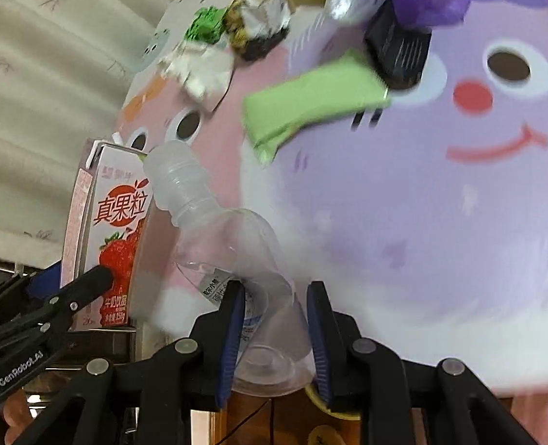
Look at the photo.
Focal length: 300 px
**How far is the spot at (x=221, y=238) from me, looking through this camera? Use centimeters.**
12.0 cm

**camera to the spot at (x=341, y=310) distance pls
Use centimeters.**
19.4 cm

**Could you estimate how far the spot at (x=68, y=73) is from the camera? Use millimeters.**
440 mm

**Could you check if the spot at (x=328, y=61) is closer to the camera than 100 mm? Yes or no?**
no

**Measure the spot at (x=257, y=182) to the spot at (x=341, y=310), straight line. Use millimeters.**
129 mm

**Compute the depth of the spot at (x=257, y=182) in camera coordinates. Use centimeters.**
25.7 cm

